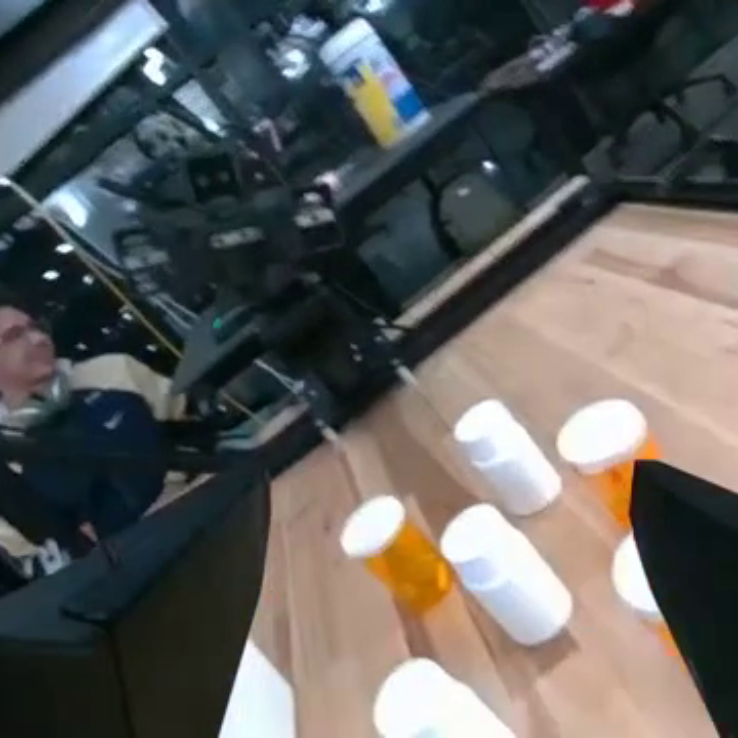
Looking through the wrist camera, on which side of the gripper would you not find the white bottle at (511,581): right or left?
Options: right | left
left
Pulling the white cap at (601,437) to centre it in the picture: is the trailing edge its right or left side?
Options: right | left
right
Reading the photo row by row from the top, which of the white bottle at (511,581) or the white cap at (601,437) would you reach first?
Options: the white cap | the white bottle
the white cap
